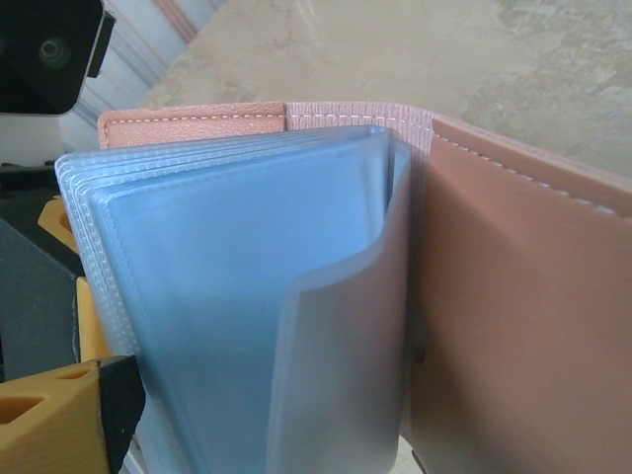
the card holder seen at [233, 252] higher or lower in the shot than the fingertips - higher
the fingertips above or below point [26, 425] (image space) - above
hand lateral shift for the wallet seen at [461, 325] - right by 3 centimeters
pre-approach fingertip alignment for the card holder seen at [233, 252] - left by 2 centimeters / up by 3 centimeters
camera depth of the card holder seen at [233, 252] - 9 centimeters
